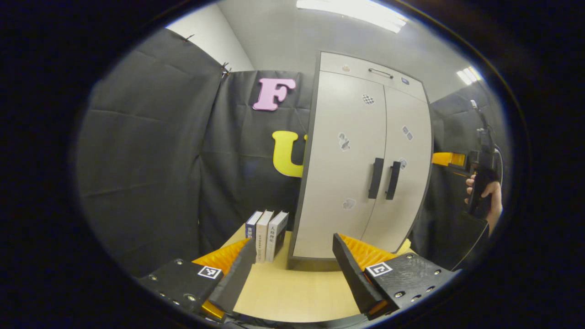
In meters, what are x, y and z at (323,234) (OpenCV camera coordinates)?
(0.125, 0.302, 0.504)

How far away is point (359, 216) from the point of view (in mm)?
488

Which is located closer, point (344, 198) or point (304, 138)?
point (344, 198)

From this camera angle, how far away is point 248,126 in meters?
1.02

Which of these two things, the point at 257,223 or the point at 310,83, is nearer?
the point at 257,223

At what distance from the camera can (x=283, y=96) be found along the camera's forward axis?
1016mm

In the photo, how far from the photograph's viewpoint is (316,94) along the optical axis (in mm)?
458

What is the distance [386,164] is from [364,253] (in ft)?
1.58

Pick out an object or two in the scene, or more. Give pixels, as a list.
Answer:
- light wooden table [292,292]

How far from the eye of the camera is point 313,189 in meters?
0.49

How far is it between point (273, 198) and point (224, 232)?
0.56 meters

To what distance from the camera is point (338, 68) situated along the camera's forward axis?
43.8cm

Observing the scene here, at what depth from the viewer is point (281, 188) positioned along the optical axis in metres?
1.04

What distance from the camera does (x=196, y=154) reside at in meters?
0.89

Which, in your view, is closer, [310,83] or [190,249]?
[190,249]

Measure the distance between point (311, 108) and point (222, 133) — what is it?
2.546ft

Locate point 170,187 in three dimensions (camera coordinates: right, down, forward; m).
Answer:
(-0.736, 0.146, 0.654)

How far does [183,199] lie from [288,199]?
0.75 m
